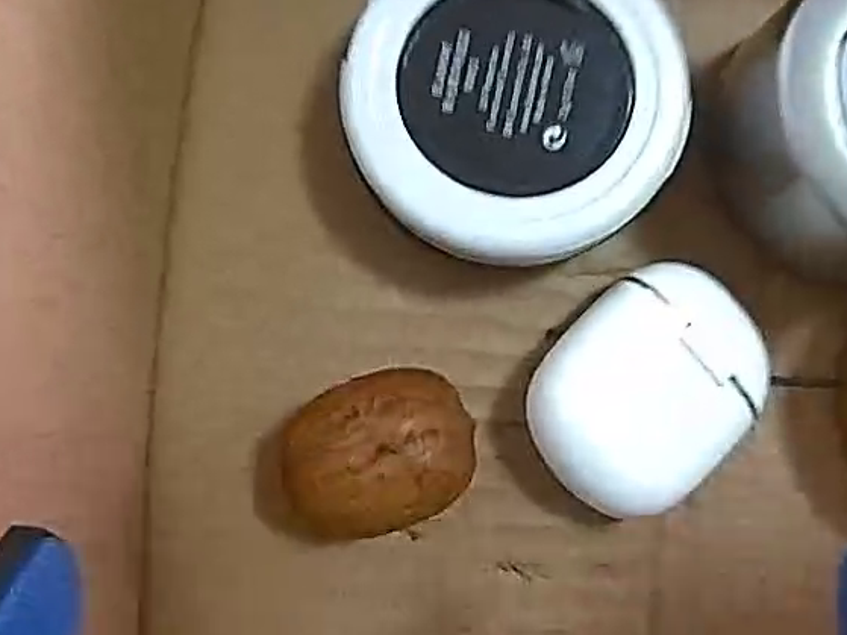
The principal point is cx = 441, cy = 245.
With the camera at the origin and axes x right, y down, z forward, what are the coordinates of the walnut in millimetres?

(-15, 36, 173)

